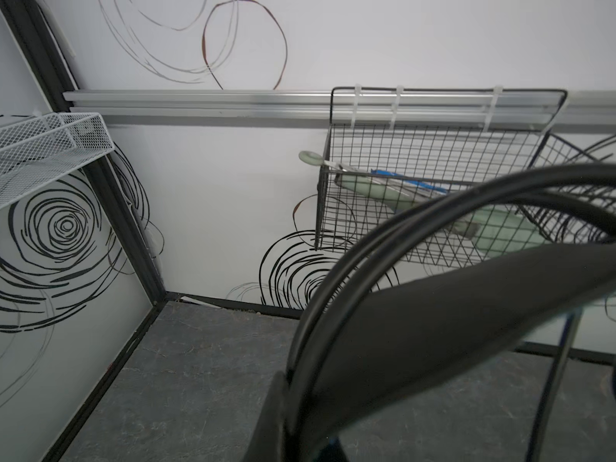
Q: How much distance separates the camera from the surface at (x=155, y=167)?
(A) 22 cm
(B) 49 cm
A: B
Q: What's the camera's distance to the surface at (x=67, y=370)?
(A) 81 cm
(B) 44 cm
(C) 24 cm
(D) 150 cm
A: B
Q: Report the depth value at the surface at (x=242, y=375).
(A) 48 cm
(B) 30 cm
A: A
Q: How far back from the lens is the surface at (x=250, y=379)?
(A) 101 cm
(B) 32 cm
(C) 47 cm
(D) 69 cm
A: C
